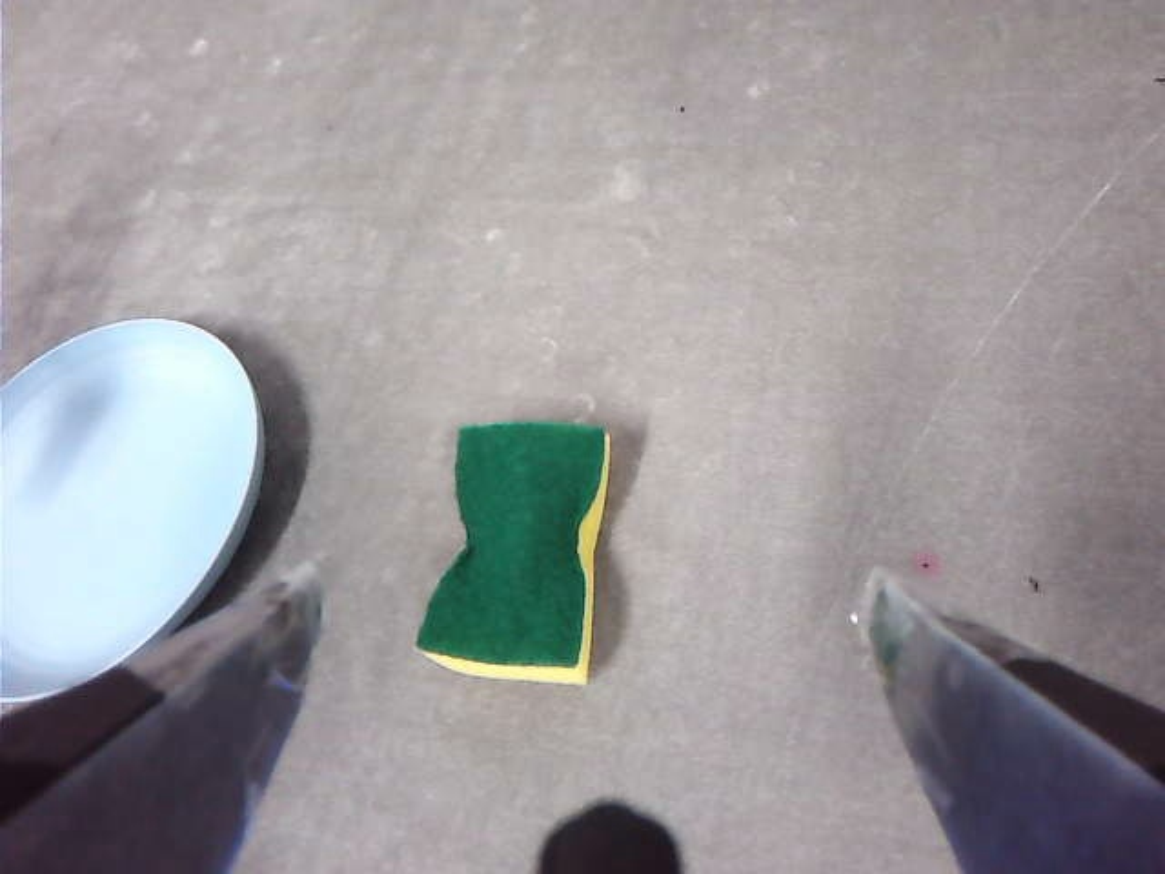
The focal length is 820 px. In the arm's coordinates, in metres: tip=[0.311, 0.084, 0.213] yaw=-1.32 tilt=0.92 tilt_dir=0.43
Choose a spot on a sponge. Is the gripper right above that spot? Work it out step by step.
Sponge: at (512, 609)
Spot straight below the gripper: (713, 775)
Gap right in the image ≈ -0.070 m
Gap up in the image ≈ 0.055 m
Image right, in the arm's axes = (cos(yaw), sin(yaw)) = (cos(-1.32), sin(-1.32)) = (0.248, -0.969)
Image up, in the arm's axes = (-sin(yaw), cos(yaw)) = (0.969, 0.248)
Move = gap right × image right + gap up × image up = -0.070 × (0.248, -0.969) + 0.055 × (0.969, 0.248) = (0.036, 0.081) m
New position = tip + move = (0.311, 0.084) + (0.036, 0.081) = (0.347, 0.165) m
Distance to move = √(0.036² + 0.081²) = 0.089 m
Lined up (within 0.02 m)? 0.089 ≥ 0.02, so no
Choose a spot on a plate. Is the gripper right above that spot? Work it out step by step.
Plate: at (131, 445)
Spot straight below the gripper: (713, 775)
Gap right in the image ≈ -0.291 m
Gap up in the image ≈ 0.166 m
Image right, in the arm's axes = (cos(yaw), sin(yaw)) = (cos(-1.32), sin(-1.32)) = (0.248, -0.969)
Image up, in the arm's axes = (-sin(yaw), cos(yaw)) = (0.969, 0.248)
Move = gap right × image right + gap up × image up = -0.291 × (0.248, -0.969) + 0.166 × (0.969, 0.248) = (0.089, 0.323) m
New position = tip + move = (0.311, 0.084) + (0.089, 0.323) = (0.400, 0.407) m
Distance to move = √(0.089² + 0.323²) = 0.335 m
Lined up (within 0.02 m)? 0.335 ≥ 0.02, so no
